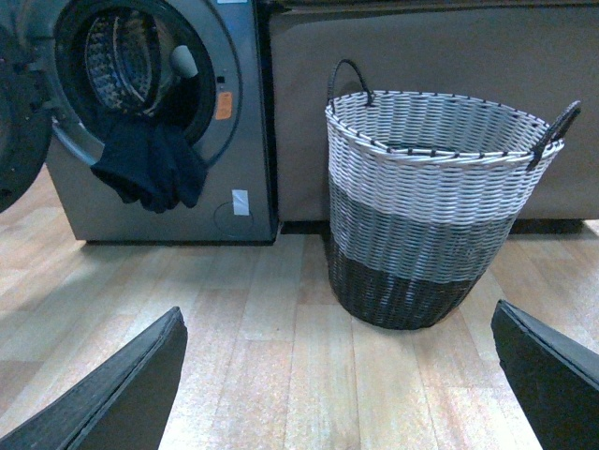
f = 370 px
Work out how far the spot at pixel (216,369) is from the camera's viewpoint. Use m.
0.750 m
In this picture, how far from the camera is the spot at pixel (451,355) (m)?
0.773 m
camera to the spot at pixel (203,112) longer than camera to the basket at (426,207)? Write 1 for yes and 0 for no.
1
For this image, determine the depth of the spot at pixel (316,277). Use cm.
97.8 cm
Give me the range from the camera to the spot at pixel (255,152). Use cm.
88.4 cm
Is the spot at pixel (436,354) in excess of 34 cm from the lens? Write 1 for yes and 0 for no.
1
